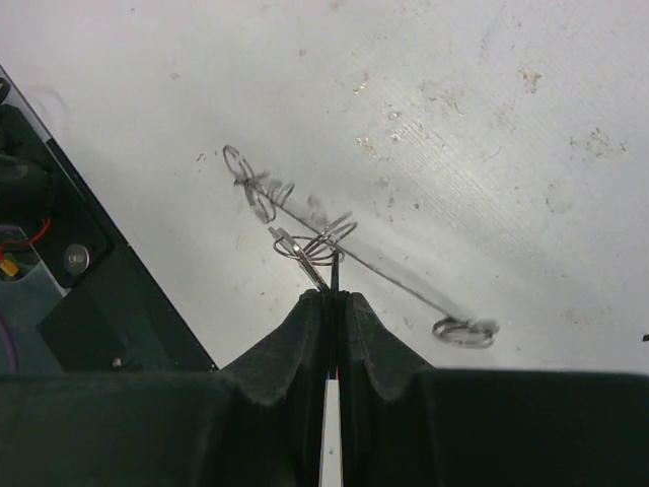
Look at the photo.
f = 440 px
pixel 61,394/pixel 205,138 closer to camera: Pixel 61,394
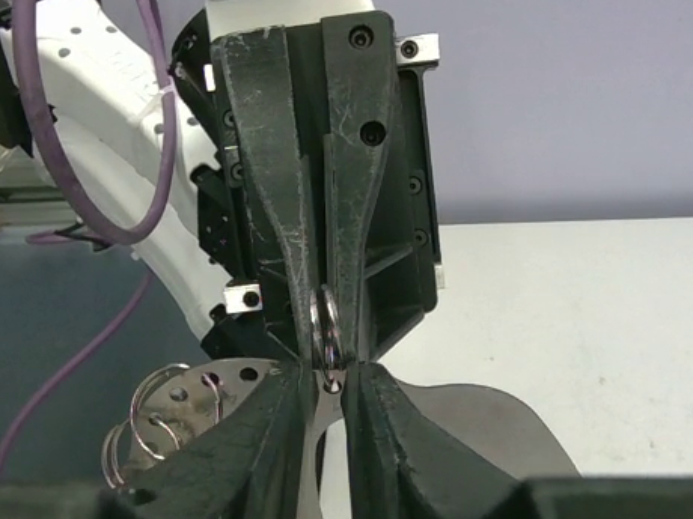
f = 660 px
pixel 315,196/pixel 89,91 closer to camera: Pixel 315,196
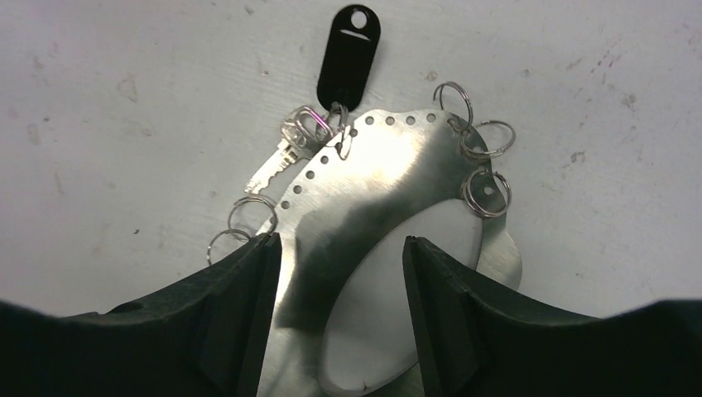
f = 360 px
pixel 163,350/pixel 234,131 closer to camera: Pixel 163,350
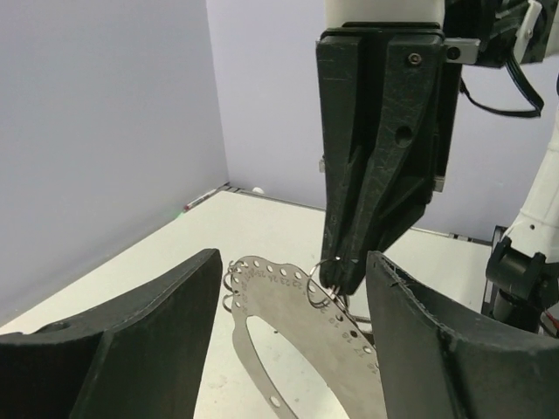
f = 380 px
pixel 339,346/pixel 402,267 closer to camera: Pixel 339,346
